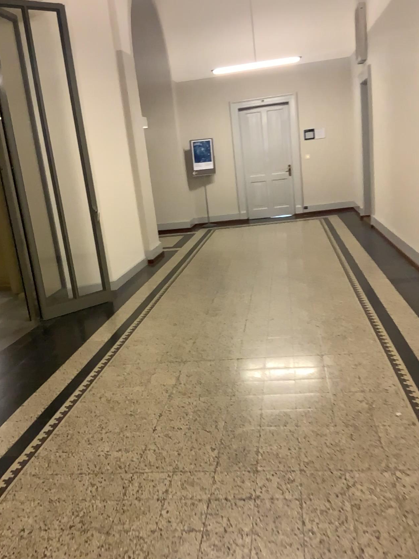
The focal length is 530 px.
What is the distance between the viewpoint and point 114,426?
305cm

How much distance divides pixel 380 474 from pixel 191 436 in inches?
38.8

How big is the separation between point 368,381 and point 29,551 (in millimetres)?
2113

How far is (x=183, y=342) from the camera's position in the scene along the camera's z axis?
4.30 metres

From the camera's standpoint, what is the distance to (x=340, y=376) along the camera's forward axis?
3395 mm

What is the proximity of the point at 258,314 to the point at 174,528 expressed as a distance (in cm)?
277

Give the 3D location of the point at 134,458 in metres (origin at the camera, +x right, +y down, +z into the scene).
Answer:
(-0.39, 0.92, 2.70)

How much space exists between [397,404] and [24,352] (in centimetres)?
304

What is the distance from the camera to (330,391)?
3.20 metres

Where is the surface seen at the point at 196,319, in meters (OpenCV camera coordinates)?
(-0.12, 0.37, 4.81)

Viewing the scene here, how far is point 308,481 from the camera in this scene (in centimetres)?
237

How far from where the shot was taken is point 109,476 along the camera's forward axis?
2575 mm

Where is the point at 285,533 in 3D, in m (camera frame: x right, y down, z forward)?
(0.30, 0.99, 2.07)

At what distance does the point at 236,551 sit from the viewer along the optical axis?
6.59 ft

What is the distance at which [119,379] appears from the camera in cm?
372

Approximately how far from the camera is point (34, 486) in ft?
8.44

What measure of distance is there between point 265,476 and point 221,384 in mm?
1066
